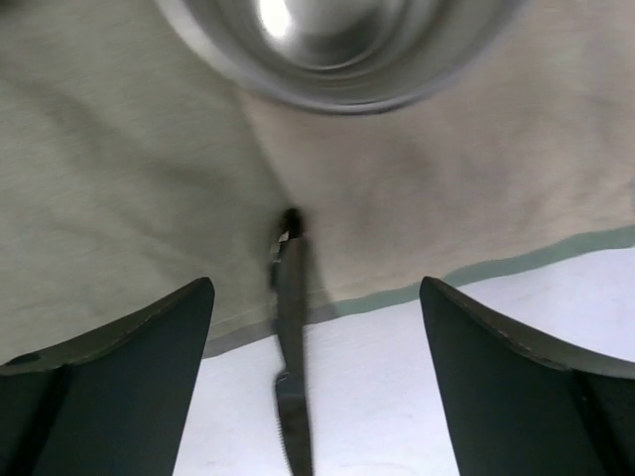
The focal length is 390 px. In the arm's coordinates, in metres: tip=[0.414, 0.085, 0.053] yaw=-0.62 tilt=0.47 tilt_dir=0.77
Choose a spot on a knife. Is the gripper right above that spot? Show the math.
Knife: pixel (290, 252)
Where the gripper would land: (309, 250)
Gap right in the image ≈ -0.009 m
Gap up in the image ≈ 0.001 m
Image right, in the arm's axes = (cos(yaw), sin(yaw)) = (cos(-0.62), sin(-0.62)) = (0.814, -0.581)
Image up, in the arm's axes = (-sin(yaw), cos(yaw)) = (0.581, 0.814)
Move = gap right · image right + gap up · image up = -0.009 · (0.814, -0.581) + 0.001 · (0.581, 0.814) = (-0.007, 0.006) m
Goal = tip + move = (0.414, 0.085) + (-0.007, 0.006) = (0.407, 0.091) m
Distance to move = √((-0.007)² + 0.006²) = 0.009 m
Lined up (within 0.02 m)? 0.009 < 0.02, so yes
